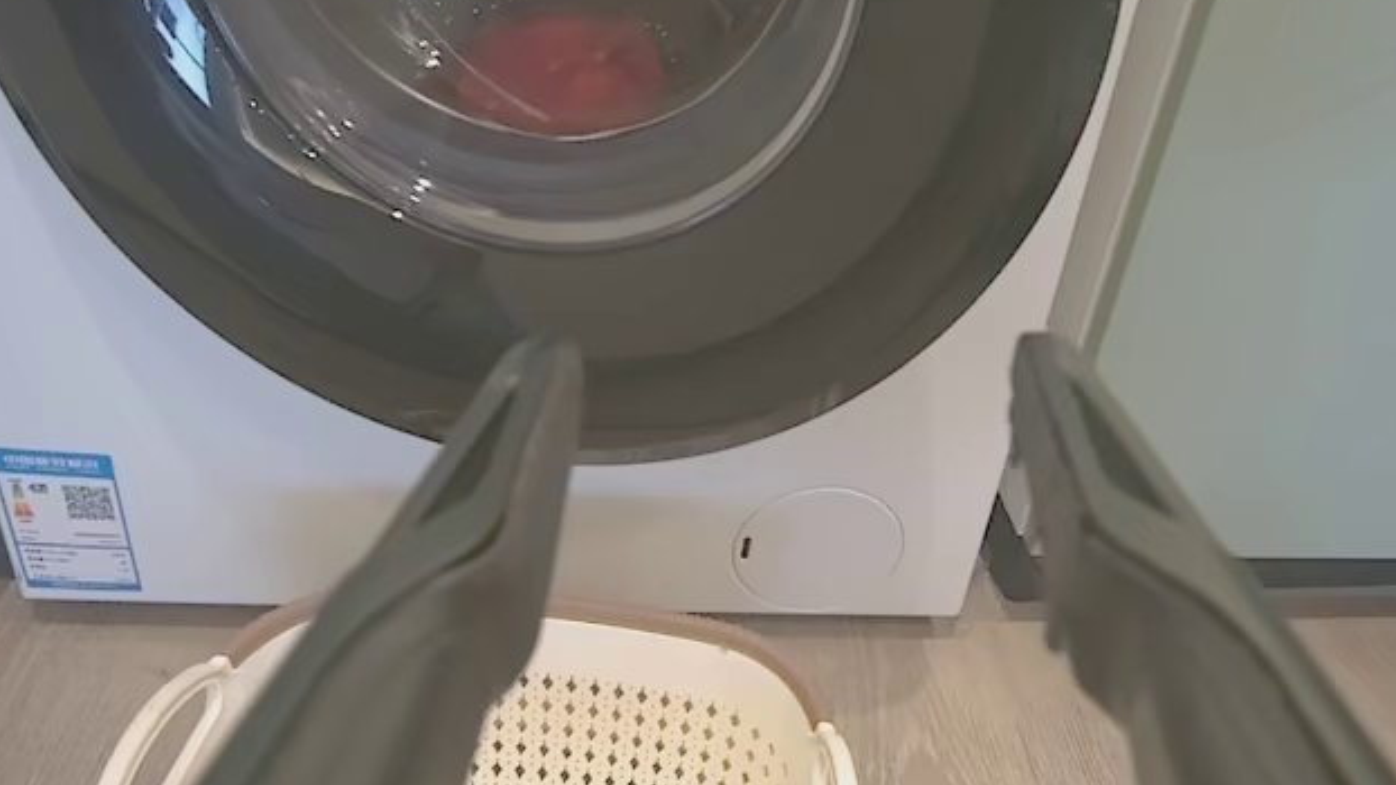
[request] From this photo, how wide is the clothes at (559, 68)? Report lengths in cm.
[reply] 6.0 centimeters
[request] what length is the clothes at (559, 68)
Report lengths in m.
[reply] 0.101 meters
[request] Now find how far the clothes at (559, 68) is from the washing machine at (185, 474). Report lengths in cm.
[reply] 33.5 centimeters
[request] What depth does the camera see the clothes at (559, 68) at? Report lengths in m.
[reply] 0.559 meters
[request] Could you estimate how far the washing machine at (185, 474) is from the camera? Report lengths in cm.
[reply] 63.6 centimeters
